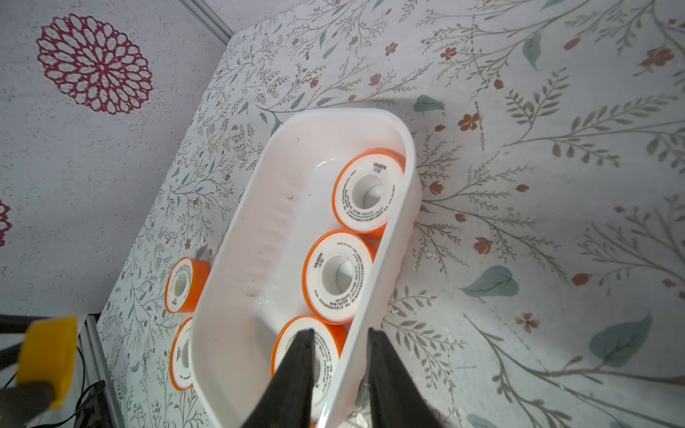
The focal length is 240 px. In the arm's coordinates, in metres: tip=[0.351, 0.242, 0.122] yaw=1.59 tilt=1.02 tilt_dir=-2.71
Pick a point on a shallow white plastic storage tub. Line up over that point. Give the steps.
Shallow white plastic storage tub: pixel (250, 299)
Spot straight below the gripper: (419, 338)
Offset right in the image ≈ -0.176 m
Offset up in the image ≈ 0.031 m
Image right, in the arm's axes = (cos(yaw), sin(yaw)) = (cos(1.59), sin(1.59)) = (-0.019, 1.000)
Image up, in the arm's axes = (-sin(yaw), cos(yaw)) = (-1.000, -0.019)
Move = offset right × image right + offset up × image up = -0.176 × (-0.019, 1.000) + 0.031 × (-1.000, -0.019) = (-0.028, -0.177) m
Target = tip + move = (0.351, 0.242) + (-0.028, -0.177) = (0.323, 0.065) m
Length of the move = √((-0.028)² + (-0.177)²) = 0.179 m
Lined up before the move (within 0.02 m)? 0.179 ≥ 0.02, so no
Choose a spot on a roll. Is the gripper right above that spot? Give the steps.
Roll: pixel (365, 189)
Spot straight below the gripper: (419, 338)
Offset right in the image ≈ -0.030 m
Offset up in the image ≈ 0.117 m
Image right, in the arm's axes = (cos(yaw), sin(yaw)) = (cos(1.59), sin(1.59)) = (-0.019, 1.000)
Image up, in the arm's axes = (-sin(yaw), cos(yaw)) = (-1.000, -0.019)
Move = offset right × image right + offset up × image up = -0.030 × (-0.019, 1.000) + 0.117 × (-1.000, -0.019) = (-0.116, -0.032) m
Target = tip + move = (0.351, 0.242) + (-0.116, -0.032) = (0.235, 0.210) m
Length of the move = √((-0.116)² + (-0.032)²) = 0.120 m
Lined up (within 0.02 m)? 0.120 ≥ 0.02, so no
